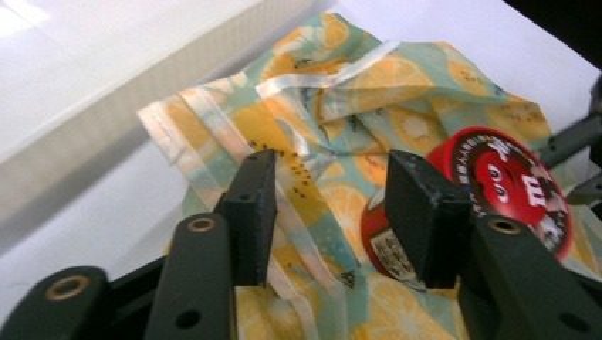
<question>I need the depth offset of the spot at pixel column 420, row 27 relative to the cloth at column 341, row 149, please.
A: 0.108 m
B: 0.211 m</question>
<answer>A</answer>
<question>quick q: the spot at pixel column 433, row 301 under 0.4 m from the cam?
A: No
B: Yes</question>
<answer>B</answer>
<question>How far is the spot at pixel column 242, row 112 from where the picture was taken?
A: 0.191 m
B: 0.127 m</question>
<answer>B</answer>
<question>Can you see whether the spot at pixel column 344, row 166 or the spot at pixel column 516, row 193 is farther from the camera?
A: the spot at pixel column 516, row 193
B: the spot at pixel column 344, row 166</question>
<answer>B</answer>
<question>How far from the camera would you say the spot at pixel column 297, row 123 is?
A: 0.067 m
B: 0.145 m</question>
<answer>B</answer>
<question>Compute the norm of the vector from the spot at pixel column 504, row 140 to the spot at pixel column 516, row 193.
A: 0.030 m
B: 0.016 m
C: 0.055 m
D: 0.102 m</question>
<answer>A</answer>
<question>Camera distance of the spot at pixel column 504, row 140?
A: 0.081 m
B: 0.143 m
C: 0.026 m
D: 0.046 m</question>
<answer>B</answer>
